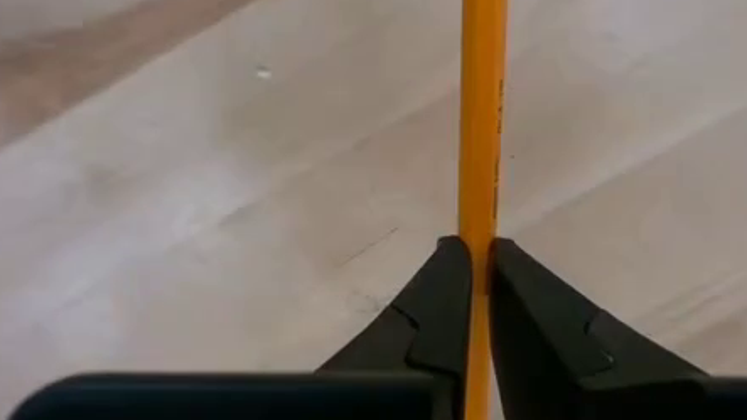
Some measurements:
Operator: depth from camera for the yellow-orange pencil near 481,83
I need it in cm.
Robot: about 8.9cm
Operator: Lateral offset, tool tip to the yellow-orange pencil near 481,83? I need it in cm.
Robot: 0.3cm to the left
Operator: Which way, up or down in its own camera frame, should the end effector shift to point directly at the yellow-orange pencil near 481,83?
Robot: up
